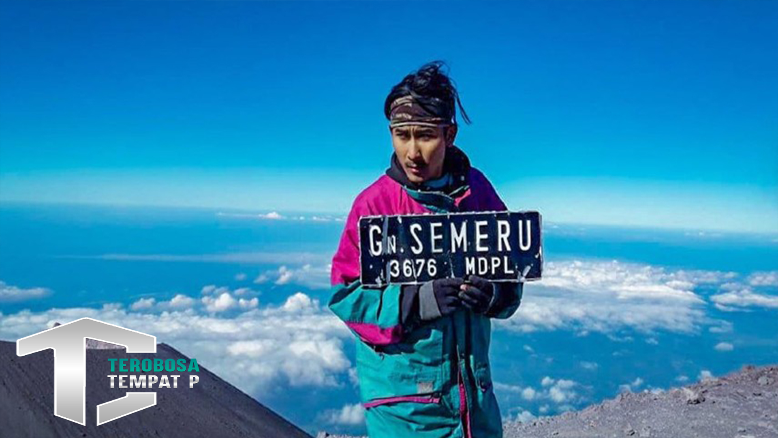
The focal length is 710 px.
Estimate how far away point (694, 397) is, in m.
7.254
